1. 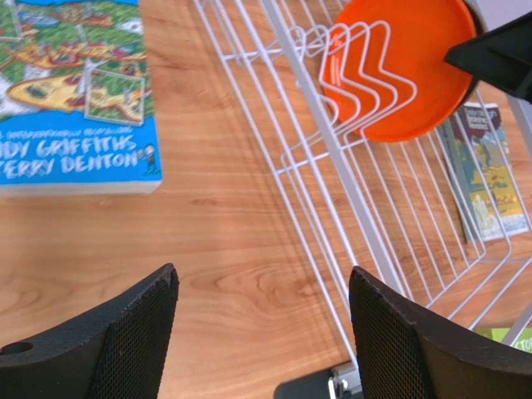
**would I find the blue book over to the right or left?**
left

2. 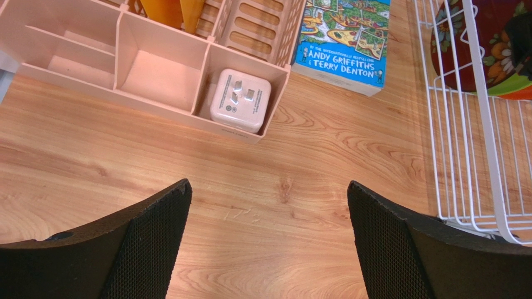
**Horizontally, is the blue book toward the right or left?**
right

